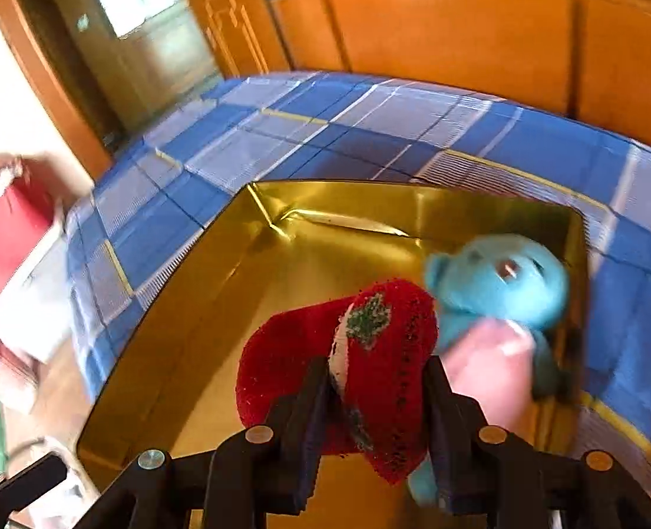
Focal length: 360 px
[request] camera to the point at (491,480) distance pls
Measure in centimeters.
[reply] Somewhere near 6.3 cm.
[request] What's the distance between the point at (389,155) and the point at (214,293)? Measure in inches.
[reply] The distance is about 8.4 in.
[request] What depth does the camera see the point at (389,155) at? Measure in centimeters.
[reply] That's 35.2 cm.
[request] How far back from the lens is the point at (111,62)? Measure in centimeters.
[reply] The depth is 237.9 cm.
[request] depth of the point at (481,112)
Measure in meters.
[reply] It's 0.345 m away.
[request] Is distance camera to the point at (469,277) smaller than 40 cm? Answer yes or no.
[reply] Yes
